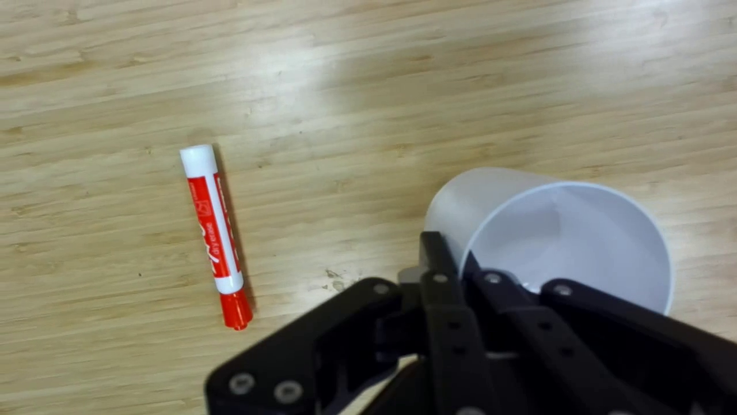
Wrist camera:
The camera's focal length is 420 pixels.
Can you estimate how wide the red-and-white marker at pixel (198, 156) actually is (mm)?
17mm

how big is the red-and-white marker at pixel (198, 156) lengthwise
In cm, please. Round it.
12cm

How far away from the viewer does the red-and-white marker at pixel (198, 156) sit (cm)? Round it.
25cm

